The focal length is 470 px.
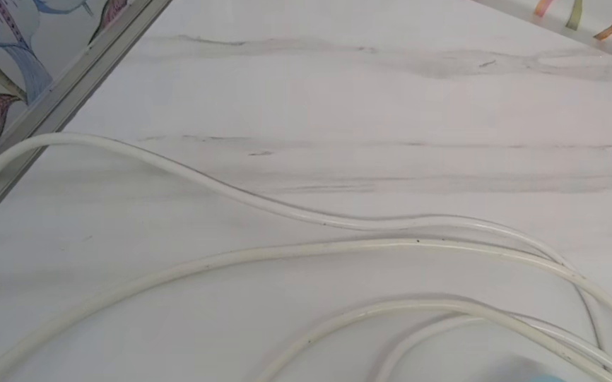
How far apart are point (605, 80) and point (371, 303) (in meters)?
0.331

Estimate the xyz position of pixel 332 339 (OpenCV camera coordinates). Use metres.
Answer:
(0.016, 0.084, 0.282)

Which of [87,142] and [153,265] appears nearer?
[153,265]

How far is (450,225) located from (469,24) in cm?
22.6

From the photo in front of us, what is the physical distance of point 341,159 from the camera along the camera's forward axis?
1.187 feet

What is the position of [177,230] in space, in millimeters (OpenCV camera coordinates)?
(-76, 26, 324)

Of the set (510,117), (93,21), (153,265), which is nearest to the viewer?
(153,265)

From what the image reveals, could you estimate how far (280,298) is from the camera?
29.7 centimetres

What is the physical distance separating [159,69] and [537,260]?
12.15 inches

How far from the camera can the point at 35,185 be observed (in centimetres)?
34.4

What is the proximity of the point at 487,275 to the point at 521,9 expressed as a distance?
32.1cm

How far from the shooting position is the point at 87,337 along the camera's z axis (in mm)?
285

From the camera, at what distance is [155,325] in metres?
0.288

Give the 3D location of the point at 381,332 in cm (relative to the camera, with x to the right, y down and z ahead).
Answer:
(4.7, 8.2, 28.3)

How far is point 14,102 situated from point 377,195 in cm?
28.1

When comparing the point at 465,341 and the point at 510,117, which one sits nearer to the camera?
the point at 465,341

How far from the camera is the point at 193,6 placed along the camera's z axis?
0.451 m

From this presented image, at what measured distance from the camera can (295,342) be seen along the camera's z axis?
0.909ft

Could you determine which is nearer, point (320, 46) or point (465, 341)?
point (465, 341)

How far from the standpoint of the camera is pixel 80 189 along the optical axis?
342mm

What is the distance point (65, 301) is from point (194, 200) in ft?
0.296

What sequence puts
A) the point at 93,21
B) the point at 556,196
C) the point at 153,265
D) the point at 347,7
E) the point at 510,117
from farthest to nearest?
1. the point at 93,21
2. the point at 347,7
3. the point at 510,117
4. the point at 556,196
5. the point at 153,265

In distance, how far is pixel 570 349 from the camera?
0.269m
